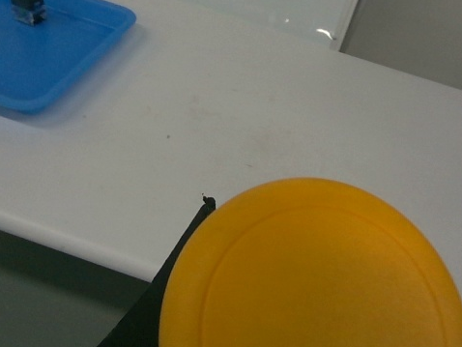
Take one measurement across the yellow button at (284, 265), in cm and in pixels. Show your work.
Physical span ≈ 5.0 cm
Endpoints: (175, 265), (445, 265)
Span in pixels = 445 − 175 = 270 px
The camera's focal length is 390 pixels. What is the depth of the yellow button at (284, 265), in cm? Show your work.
Distance = focal length × physical span / span in pixels = 390 × 5.0 / 270 = 7.2 cm
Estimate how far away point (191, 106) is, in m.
0.505
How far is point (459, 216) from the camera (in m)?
0.469
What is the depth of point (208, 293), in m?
0.067
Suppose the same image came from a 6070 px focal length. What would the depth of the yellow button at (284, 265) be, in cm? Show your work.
Distance = focal length × physical span / span in pixels = 6070 × 5.0 / 270 = 112.4 cm
